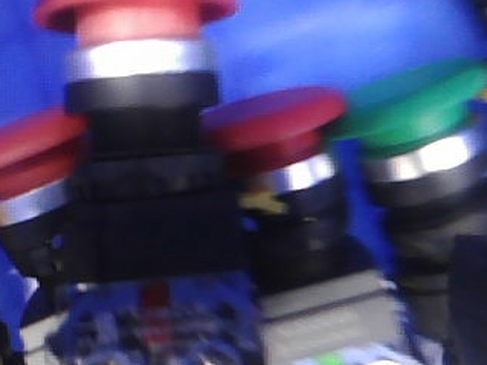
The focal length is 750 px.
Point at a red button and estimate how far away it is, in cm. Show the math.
Pixel: (266, 132)
Edge pixels: (269, 94), (287, 163)
Apparent size = sqrt((287 - 269)^2 + (163 - 94)^2) = 71 px
True size ≈ 1.4 cm
Depth = focal length * true size / apparent size = 750 * 1.4 / 71 = 14.8 cm
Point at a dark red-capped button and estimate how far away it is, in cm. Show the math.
Pixel: (35, 150)
Edge pixels: (5, 125), (30, 189)
Apparent size = sqrt((30 - 5)^2 + (189 - 125)^2) = 69 px
True size ≈ 1.3 cm
Depth = focal length * true size / apparent size = 750 * 1.3 / 69 = 14.1 cm
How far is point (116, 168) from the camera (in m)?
0.122
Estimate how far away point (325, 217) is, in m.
0.148
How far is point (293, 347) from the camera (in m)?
0.151
